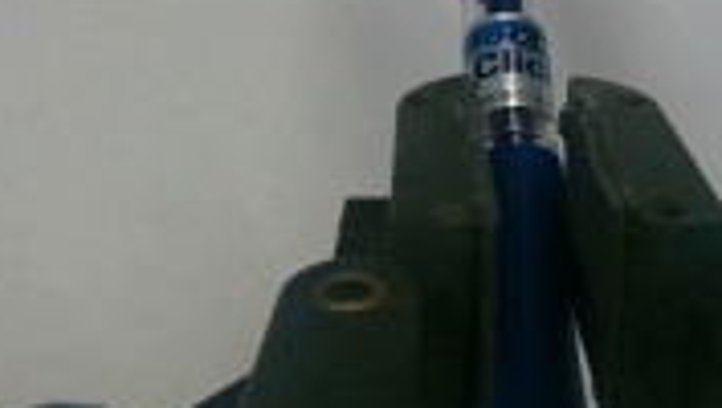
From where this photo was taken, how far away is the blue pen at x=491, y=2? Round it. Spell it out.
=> ten centimetres
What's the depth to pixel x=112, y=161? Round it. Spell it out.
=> nineteen centimetres
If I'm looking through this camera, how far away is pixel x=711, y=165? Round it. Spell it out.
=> seventeen centimetres
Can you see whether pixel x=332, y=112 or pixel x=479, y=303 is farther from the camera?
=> pixel x=332, y=112
